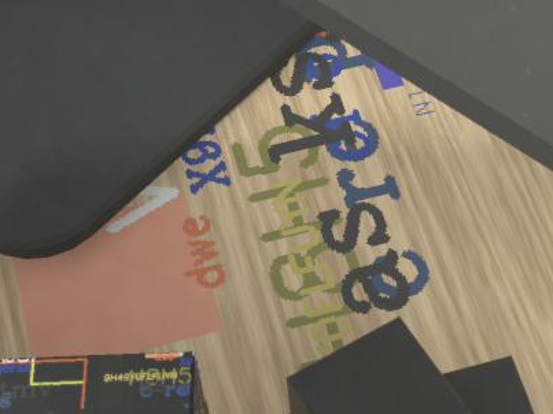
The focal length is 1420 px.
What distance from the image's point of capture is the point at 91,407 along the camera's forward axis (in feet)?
1.130

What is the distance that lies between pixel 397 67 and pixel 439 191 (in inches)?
4.24

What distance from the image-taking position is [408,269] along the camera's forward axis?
46.9 centimetres

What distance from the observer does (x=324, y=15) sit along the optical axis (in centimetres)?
39.5

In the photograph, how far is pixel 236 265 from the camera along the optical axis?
0.474 metres

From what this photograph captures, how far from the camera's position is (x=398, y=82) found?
0.515 metres

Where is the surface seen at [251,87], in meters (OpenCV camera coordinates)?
(-0.009, -0.043, 0.511)

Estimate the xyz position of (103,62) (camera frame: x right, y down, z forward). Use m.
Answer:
(-0.062, -0.052, 0.515)

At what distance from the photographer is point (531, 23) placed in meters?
0.331

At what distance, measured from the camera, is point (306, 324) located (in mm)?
460

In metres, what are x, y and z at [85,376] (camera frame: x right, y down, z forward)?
(-0.047, 0.041, 0.349)

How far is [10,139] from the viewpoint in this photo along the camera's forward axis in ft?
1.632

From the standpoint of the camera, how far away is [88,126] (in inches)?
19.63
